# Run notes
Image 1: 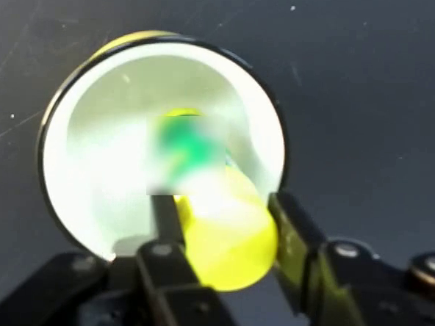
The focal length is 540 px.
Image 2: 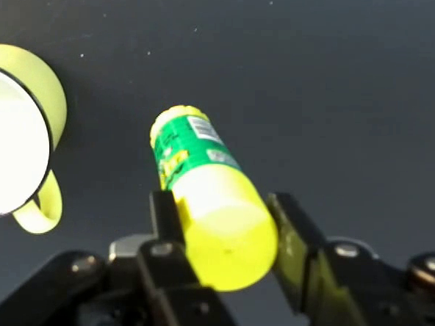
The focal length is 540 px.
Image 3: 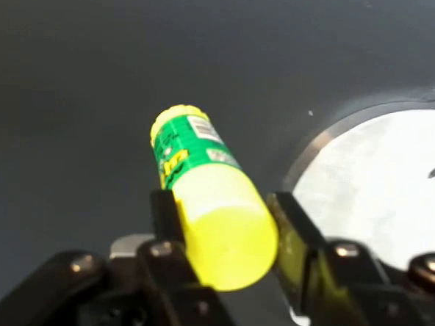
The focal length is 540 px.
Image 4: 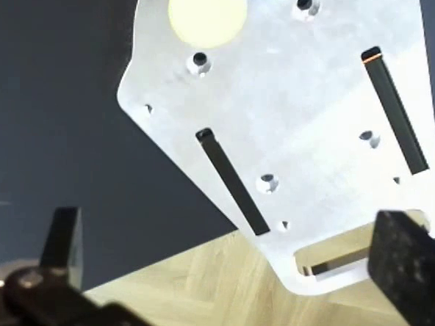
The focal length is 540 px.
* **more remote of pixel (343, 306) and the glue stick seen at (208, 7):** pixel (343, 306)
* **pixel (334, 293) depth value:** 153.5 centimeters
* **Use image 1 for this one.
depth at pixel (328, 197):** 31.9 centimeters
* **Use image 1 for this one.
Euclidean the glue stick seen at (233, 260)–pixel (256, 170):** 5.6 centimeters
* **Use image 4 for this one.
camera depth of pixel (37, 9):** 34.1 centimeters
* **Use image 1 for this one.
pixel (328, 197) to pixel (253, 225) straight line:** 17.0 centimeters
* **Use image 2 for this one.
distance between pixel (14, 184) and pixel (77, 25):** 12.2 centimeters
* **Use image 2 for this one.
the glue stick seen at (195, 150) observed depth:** 19.3 centimeters
